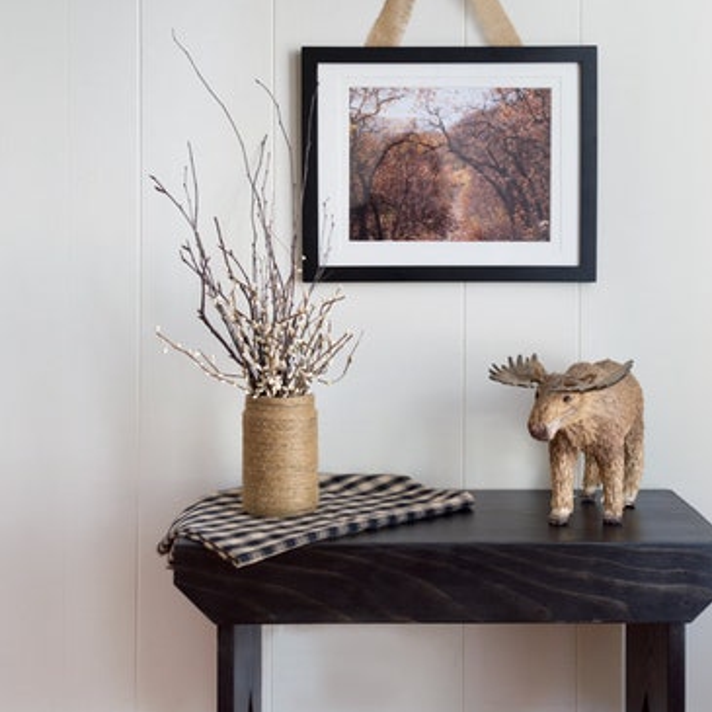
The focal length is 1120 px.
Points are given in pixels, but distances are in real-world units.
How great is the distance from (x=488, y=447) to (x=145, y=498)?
0.75 meters

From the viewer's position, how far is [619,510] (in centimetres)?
206

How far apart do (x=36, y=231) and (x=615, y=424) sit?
4.23ft

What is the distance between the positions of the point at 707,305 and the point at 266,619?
1.14 m

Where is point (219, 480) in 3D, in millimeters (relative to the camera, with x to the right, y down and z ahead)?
(-293, 270, 2431)

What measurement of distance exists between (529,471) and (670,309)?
46cm

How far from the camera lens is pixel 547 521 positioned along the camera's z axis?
2.08 metres

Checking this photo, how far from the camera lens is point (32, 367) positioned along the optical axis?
2.46m

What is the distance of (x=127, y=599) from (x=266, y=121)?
3.51ft

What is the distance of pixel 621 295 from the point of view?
2366mm

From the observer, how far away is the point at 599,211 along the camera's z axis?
7.78 ft

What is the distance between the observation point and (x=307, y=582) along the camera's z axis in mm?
1931

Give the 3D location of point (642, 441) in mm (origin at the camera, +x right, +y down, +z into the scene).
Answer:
(570, 170, 2184)

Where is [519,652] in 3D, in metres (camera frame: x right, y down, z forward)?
(0.36, 0.64, 2.38)

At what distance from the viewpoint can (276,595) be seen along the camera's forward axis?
76.1 inches

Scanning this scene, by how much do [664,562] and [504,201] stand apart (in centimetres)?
86

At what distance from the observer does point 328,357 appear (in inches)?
85.8

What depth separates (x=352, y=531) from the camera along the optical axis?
6.48ft
